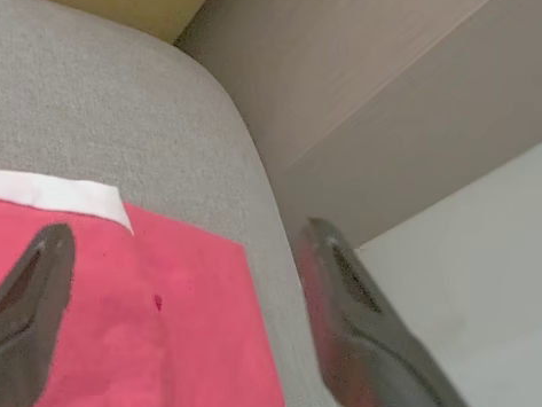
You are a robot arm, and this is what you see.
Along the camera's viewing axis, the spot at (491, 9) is 34.0 cm out.
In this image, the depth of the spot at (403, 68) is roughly 37.2 cm.
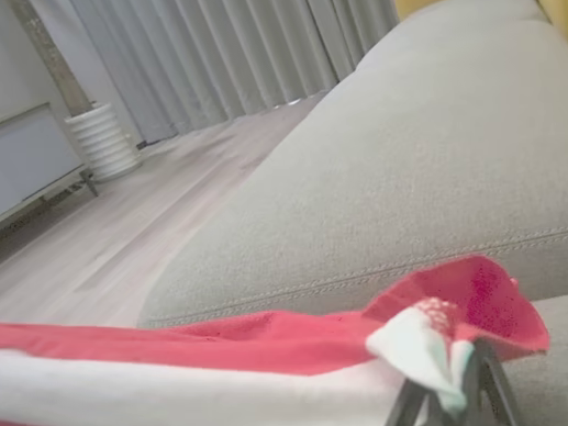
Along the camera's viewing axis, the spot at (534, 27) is 116.3 cm out.
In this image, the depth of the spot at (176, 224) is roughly 222.2 cm.
